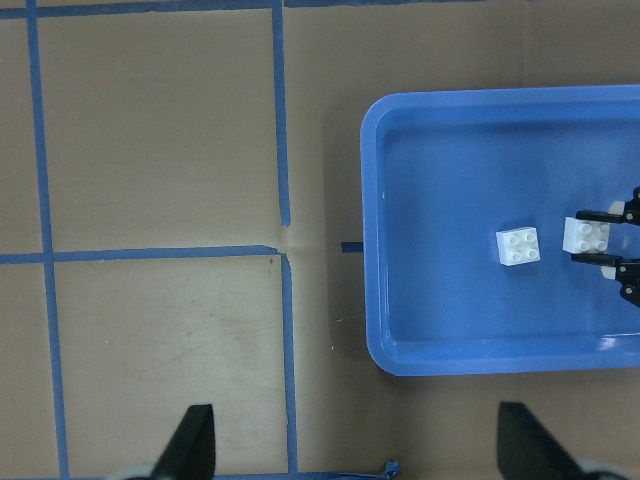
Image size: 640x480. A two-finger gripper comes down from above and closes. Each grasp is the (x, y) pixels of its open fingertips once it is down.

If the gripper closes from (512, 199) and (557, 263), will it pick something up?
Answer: No

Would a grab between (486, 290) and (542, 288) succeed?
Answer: No

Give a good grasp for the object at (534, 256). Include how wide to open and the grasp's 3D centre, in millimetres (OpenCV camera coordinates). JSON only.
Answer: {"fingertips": [[486, 250], [542, 240]], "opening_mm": 56, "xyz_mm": [189, 6, 459]}

